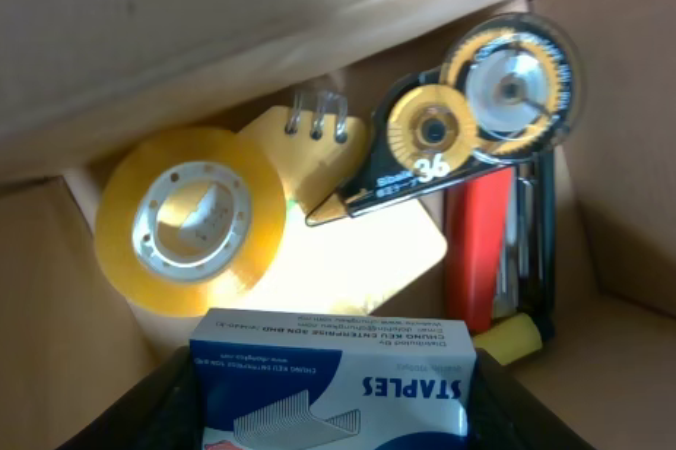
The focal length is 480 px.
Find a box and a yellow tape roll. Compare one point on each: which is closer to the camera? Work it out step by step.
Box: pixel (335, 390), depth ≈ 8.2 cm
Yellow tape roll: pixel (193, 203), depth ≈ 14.1 cm
Depths: 8.2 < 14.1
Answer: box
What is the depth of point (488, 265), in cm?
17.2
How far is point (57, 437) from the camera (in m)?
0.103
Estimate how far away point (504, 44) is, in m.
0.144
